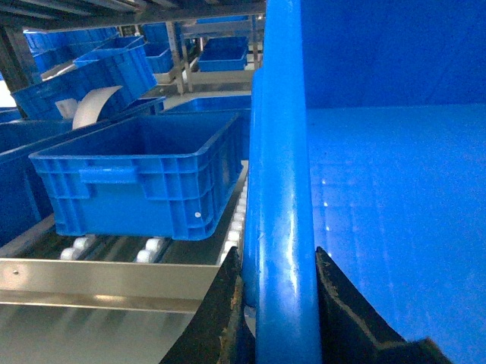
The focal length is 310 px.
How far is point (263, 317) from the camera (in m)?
0.072
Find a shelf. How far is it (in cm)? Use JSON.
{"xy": [152, 246], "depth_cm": 54.1}
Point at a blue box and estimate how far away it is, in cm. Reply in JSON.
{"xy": [140, 175], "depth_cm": 48.9}
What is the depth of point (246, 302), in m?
0.078
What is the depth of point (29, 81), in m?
1.115
